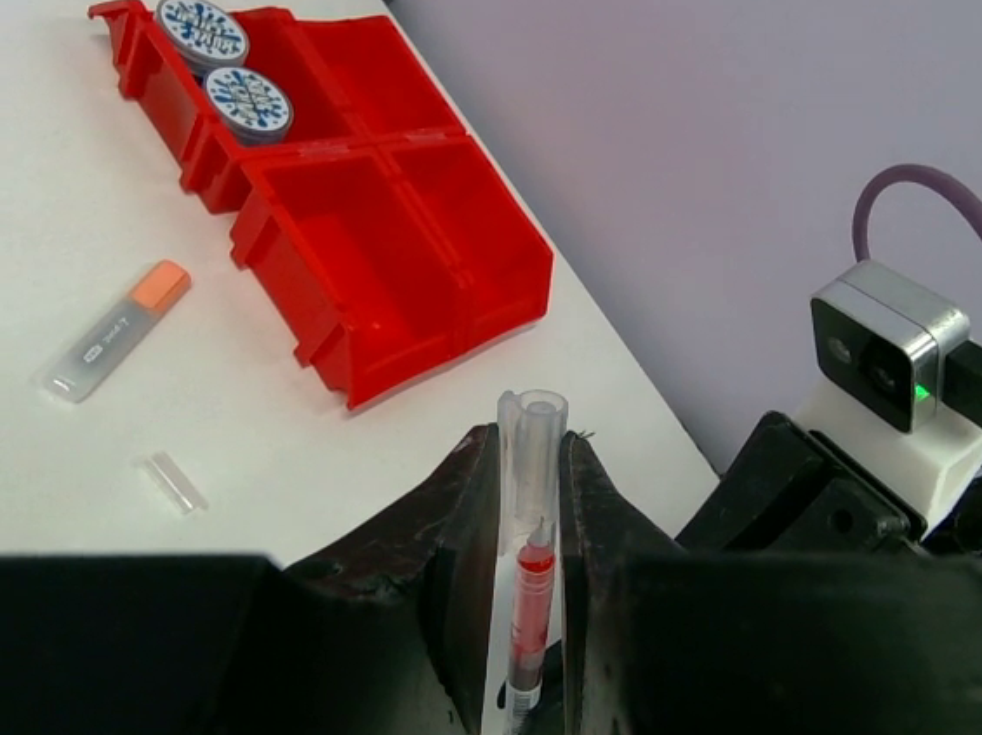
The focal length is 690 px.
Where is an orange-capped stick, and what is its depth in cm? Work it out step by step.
Pixel: (119, 332)
Opposite edges: (55, 395), (182, 268)
Span in pixels = sqrt((182 - 55)^2 + (395 - 268)^2) = 180 px
Physical span: about 11.3 cm
Distance = focal length * physical span / span in pixels = 690 * 11.3 / 180 = 43.3 cm
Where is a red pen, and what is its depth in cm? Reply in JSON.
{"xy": [527, 619], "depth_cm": 17.3}
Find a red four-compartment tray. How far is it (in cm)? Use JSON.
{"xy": [374, 280], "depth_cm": 58.4}
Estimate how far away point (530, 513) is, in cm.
15.8
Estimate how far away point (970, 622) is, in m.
0.03
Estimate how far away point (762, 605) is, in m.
0.03
